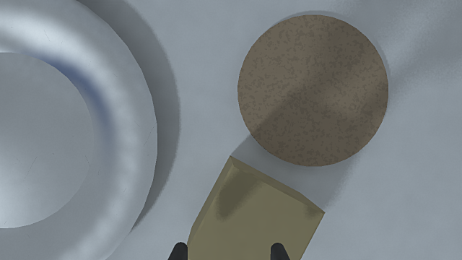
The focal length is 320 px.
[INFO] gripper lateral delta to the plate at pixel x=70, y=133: 0.093 meters left
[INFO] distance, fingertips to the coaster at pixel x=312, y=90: 0.111 meters
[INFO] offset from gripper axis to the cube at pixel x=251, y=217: 0.010 meters right / 0.012 meters up
